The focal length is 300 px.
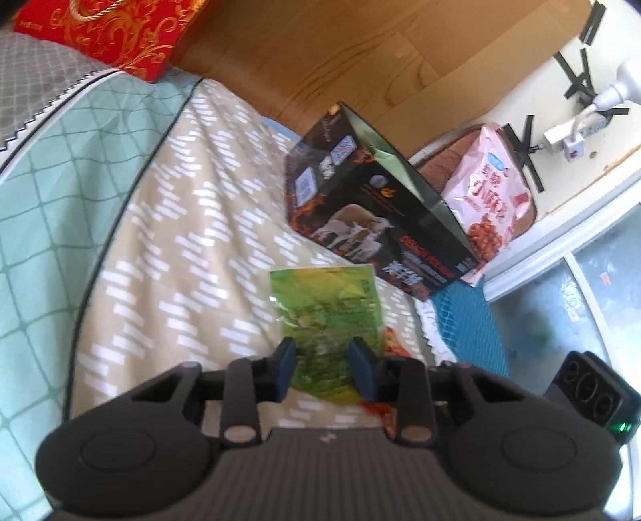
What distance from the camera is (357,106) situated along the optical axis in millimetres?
364

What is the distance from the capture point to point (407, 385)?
8.3 centimetres

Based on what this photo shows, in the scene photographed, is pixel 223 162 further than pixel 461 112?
No

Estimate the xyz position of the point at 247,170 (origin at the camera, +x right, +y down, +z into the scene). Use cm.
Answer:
(-6.4, -8.4, 22.3)

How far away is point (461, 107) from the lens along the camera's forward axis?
1.145ft

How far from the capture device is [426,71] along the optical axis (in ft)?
1.01

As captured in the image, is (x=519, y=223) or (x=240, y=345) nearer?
(x=240, y=345)

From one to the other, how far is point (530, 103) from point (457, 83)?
0.561 ft

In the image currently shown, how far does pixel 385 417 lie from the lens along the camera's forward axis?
0.18 meters

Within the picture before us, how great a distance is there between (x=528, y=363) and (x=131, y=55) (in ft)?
2.81

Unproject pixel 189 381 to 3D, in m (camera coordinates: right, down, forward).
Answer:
(-0.043, 0.033, 0.081)

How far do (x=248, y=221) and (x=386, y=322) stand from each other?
0.14m

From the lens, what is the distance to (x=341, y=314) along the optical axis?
0.17 meters

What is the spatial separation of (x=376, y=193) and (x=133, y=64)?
0.25 meters

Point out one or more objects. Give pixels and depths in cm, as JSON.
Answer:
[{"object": "green packet", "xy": [327, 317], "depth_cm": 16.5}]

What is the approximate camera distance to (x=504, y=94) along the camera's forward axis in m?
0.32

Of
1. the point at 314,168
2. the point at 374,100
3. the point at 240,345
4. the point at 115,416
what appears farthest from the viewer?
the point at 374,100

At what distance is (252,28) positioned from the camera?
0.814 ft
